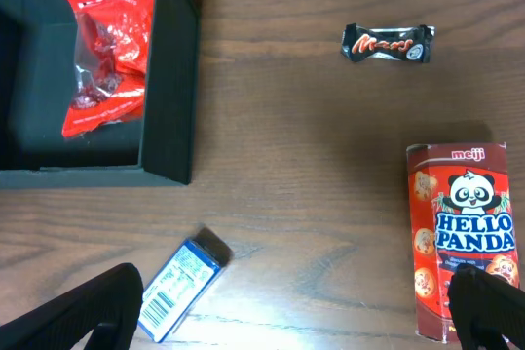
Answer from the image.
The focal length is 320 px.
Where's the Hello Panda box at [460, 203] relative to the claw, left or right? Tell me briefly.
Right, I think.
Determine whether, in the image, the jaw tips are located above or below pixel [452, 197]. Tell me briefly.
In the image, the jaw tips are below pixel [452, 197].
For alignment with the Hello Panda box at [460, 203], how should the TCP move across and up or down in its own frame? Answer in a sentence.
Shift 4.7 in right and 1.7 in down.
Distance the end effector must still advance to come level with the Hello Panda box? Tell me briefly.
5.1 in forward.
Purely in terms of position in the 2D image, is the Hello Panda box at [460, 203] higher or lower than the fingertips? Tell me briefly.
The Hello Panda box at [460, 203] is higher in the 2D image.
